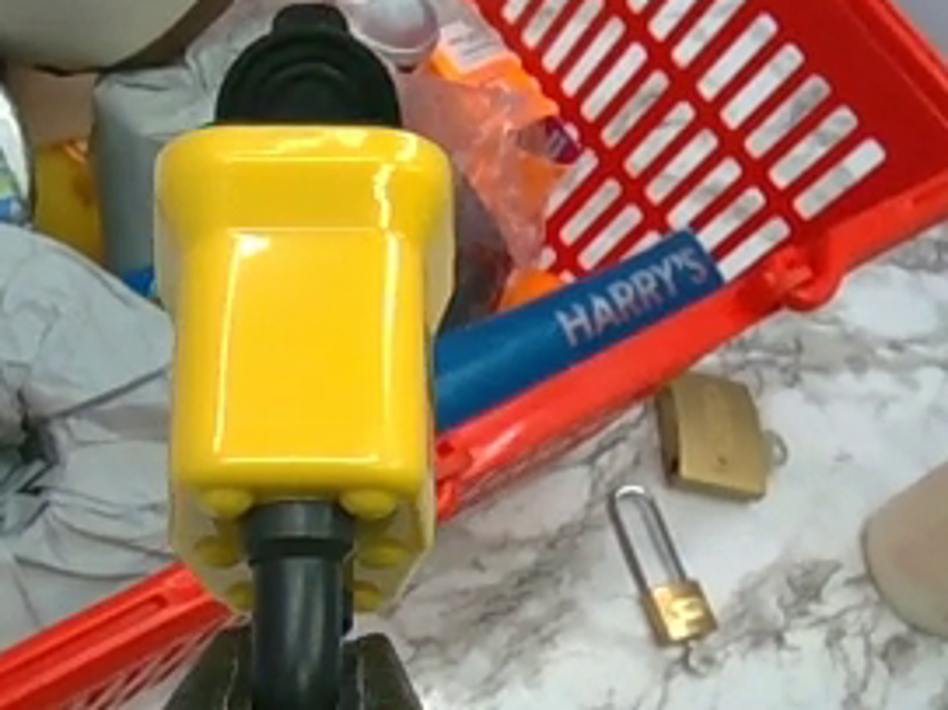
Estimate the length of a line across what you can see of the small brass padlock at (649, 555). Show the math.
Physical size: about 8.0 cm
Edge pixels: (617, 491), (692, 641)
Size in pixels = sqrt((692 - 617)^2 + (641 - 491)^2) = 168 px
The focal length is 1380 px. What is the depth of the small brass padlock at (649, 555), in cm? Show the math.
Distance = focal length * physical size / size in pixels = 1380 * 8.0 / 168 = 65.7 cm
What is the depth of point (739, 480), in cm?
67.3
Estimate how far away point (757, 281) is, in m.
0.39
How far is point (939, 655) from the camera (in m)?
0.69
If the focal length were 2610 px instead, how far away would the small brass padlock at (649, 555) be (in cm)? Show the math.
Distance = focal length * physical size / size in pixels = 2610 * 8.0 / 168 = 124.3 cm
